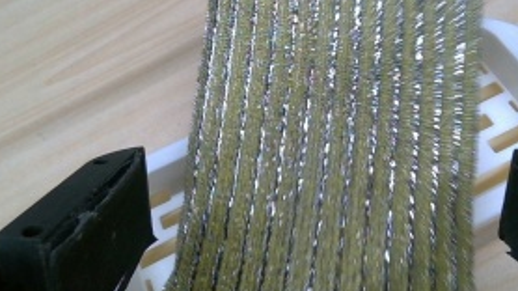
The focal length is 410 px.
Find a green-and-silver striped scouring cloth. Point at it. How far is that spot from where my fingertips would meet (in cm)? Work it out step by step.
Where the fingertips would meet: pixel (323, 172), depth ≈ 11.4 cm
Green-and-silver striped scouring cloth: pixel (319, 280), depth ≈ 10.9 cm
Forward = object depth - fingertip depth = 10.9 - 11.4 = -0.5 cm
Right of the fingertips ≈ -0.1 cm
Down from the fingertips ≈ 2.9 cm
Distance = √(forward² + right² + down²) = √((-0.5)² + (-0.1)² + 2.9²) = 2.9 cm
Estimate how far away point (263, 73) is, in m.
0.129
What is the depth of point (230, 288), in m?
0.112
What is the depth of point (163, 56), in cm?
18.1
